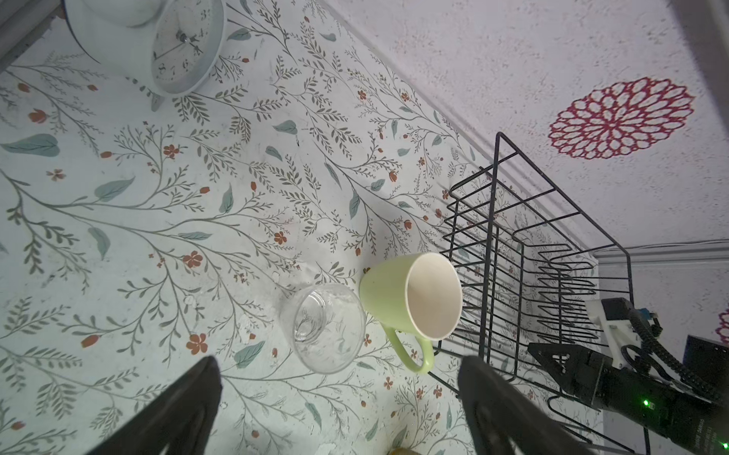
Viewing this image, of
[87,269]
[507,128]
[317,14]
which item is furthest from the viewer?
[507,128]

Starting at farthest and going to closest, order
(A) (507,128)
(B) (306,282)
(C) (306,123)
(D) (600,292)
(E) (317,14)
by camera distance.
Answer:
(D) (600,292)
(A) (507,128)
(E) (317,14)
(C) (306,123)
(B) (306,282)

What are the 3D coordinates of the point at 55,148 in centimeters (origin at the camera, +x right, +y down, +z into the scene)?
(-24.6, -6.1, 21.5)

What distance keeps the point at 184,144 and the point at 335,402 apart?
1.013ft

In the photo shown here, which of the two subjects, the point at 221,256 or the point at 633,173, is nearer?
the point at 221,256

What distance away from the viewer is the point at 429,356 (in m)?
0.256

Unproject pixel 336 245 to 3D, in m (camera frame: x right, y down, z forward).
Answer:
(-0.014, 0.024, 0.323)

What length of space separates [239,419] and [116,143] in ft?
0.885

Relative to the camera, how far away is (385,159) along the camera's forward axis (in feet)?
1.252

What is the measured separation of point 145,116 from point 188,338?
0.670 ft

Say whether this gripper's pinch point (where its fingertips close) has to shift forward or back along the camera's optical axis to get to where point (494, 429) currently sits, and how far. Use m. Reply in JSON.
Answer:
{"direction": "back", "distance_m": 0.021}

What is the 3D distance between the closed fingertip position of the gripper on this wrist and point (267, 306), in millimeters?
200

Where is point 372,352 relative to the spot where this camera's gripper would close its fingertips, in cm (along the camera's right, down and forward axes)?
(3.2, 10.0, 22.7)

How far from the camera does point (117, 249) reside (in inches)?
8.80

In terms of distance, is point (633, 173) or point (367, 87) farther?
point (633, 173)

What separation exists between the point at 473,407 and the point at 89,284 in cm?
28.6

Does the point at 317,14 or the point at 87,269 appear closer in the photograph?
the point at 87,269

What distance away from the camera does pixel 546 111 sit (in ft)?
1.474

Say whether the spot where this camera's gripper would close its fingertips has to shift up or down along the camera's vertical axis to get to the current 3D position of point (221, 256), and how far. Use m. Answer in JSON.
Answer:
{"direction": "up", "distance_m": 0.021}

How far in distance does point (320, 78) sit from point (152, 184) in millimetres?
238

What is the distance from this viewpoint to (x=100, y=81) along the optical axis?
23.6cm

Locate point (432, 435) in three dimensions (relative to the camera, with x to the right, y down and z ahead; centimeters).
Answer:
(11.6, 26.6, 34.3)

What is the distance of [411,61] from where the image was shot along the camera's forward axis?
439mm

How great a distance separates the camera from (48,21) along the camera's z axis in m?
0.225

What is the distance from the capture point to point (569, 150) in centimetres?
50.0

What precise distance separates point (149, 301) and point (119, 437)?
201 mm

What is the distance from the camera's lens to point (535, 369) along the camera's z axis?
46.4cm
